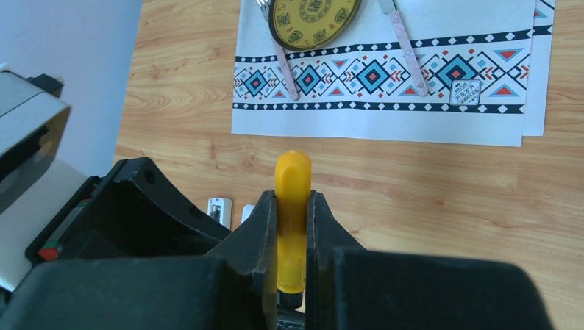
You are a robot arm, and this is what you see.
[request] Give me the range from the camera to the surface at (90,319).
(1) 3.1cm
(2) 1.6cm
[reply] (1) 3.1cm
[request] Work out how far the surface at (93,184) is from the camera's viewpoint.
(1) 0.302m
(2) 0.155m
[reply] (2) 0.155m
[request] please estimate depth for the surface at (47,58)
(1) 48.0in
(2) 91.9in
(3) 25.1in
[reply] (3) 25.1in
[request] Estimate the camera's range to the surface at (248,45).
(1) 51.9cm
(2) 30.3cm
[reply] (1) 51.9cm
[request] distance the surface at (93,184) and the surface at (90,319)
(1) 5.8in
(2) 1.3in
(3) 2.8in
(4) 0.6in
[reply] (1) 5.8in
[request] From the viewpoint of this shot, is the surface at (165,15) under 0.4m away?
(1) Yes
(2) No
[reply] (2) No
